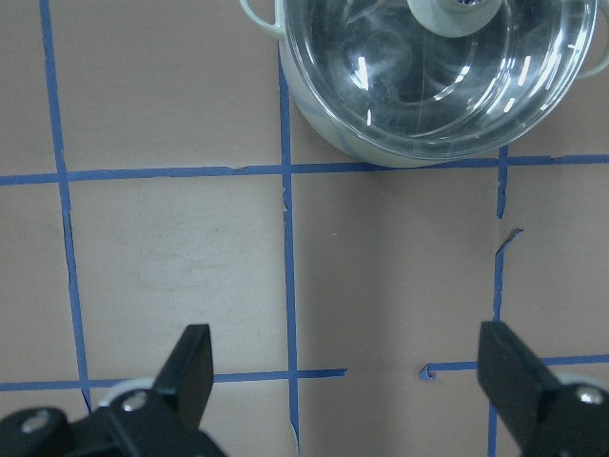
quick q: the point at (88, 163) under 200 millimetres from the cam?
No
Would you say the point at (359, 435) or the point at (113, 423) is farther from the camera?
The point at (359, 435)
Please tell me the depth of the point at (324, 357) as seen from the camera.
499 millimetres
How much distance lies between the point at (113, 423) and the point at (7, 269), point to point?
478 millimetres
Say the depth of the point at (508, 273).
501 millimetres
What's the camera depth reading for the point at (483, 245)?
497 millimetres
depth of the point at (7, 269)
476 millimetres
